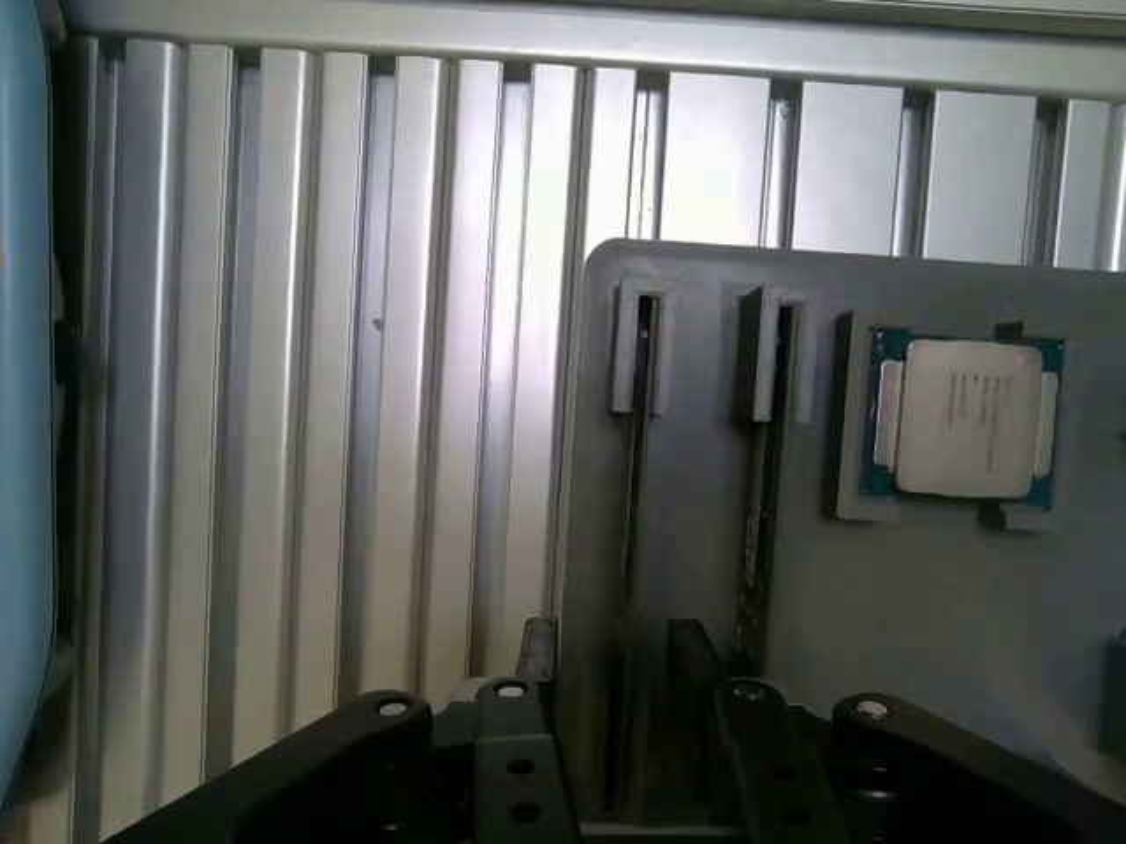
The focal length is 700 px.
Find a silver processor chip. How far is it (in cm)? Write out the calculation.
Pixel: (972, 394)
Endpoints: (963, 497), (975, 341)
Span in pixels = √((975 − 963)² + (497 − 341)²) = 156 px
Real span ≈ 4.3 cm
Distance = focal length × real span / span in pixels = 700 × 4.3 / 156 = 19.3 cm
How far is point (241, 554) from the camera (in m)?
0.209
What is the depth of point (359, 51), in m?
0.205
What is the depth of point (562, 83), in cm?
20.5
